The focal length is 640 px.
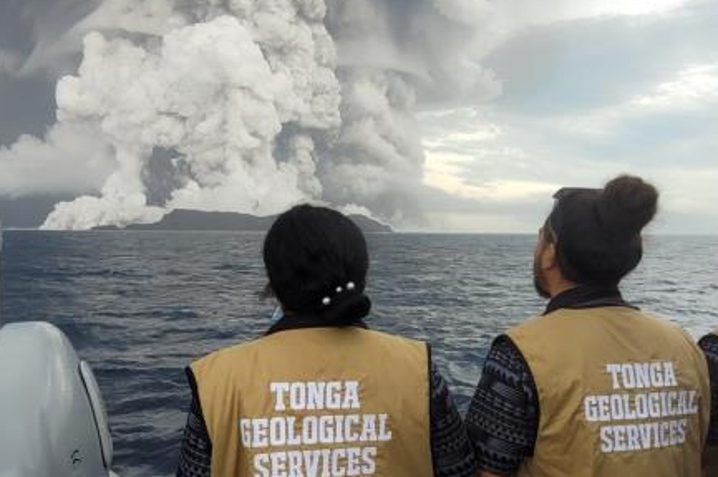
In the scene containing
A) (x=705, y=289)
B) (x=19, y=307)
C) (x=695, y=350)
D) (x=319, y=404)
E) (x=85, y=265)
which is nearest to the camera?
(x=319, y=404)

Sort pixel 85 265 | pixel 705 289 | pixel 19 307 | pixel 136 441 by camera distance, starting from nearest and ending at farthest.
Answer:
pixel 136 441 → pixel 19 307 → pixel 705 289 → pixel 85 265

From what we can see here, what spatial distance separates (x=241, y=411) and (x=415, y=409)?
374mm

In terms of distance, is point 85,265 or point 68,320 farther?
point 85,265

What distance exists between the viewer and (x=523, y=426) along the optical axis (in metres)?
1.50

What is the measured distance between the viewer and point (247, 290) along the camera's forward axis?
3651 centimetres

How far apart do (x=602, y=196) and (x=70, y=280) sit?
142 ft

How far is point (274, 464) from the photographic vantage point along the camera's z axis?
1316mm

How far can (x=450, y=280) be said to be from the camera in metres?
44.2

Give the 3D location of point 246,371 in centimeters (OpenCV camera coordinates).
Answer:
(-24, 28, 135)

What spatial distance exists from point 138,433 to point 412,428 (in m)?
10.1

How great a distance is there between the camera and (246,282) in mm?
40929

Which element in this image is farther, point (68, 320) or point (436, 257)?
point (436, 257)

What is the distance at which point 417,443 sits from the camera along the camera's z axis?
1.39 meters

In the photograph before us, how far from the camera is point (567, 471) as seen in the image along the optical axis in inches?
58.0

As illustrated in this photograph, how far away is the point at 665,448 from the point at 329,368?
841mm

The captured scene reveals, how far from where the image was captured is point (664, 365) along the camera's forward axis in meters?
1.54

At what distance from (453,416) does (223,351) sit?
55cm

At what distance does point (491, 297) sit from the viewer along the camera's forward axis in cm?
3512

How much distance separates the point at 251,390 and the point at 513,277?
49271mm

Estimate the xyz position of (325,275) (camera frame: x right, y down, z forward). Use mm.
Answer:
(-72, 82, 1393)

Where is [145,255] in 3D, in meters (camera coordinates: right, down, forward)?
(-21.55, 1.82, 64.99)

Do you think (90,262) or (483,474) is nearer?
(483,474)
